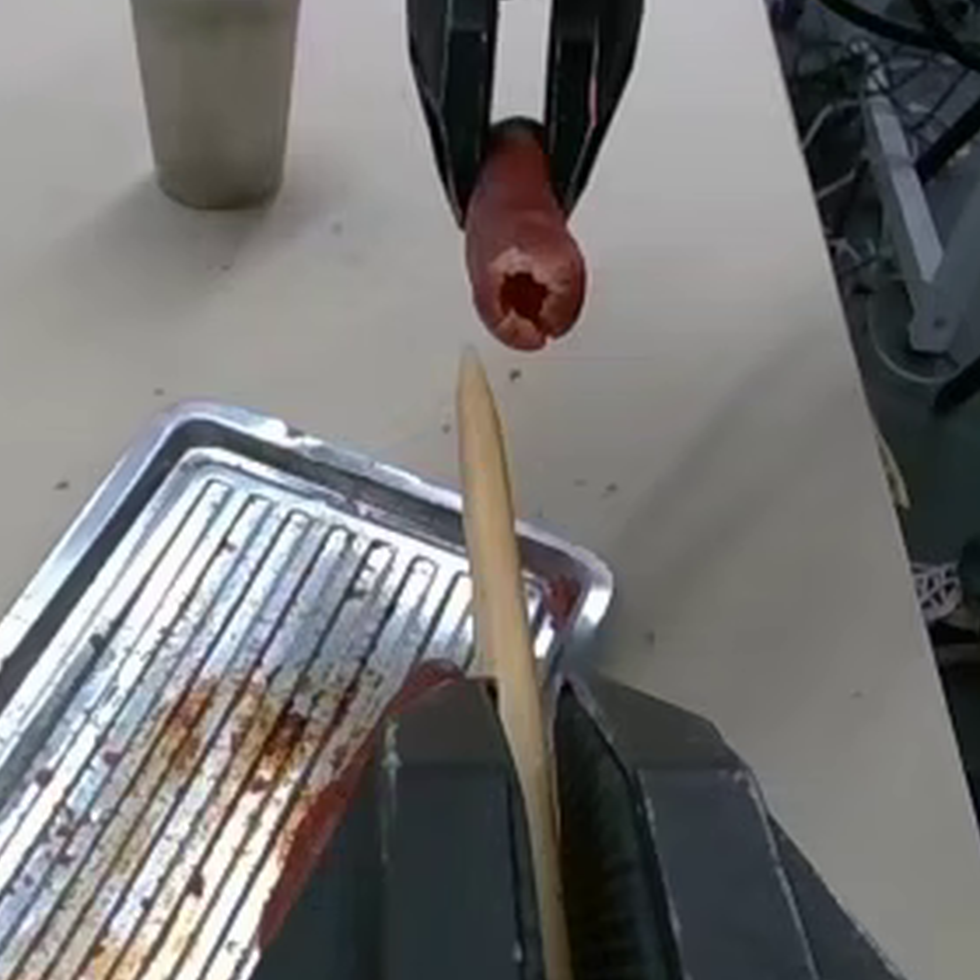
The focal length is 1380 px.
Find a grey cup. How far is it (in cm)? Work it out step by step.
Pixel: (215, 54)
Edge pixels: (138, 57), (292, 57)
Apparent size = 292 - 138 = 154 px
Actual size ~ 5.0 cm
Distance = focal length * actual size / apparent size = 1380 * 5.0 / 154 = 44.8 cm
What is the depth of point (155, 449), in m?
0.390
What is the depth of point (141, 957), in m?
0.292
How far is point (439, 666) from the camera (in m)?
0.351
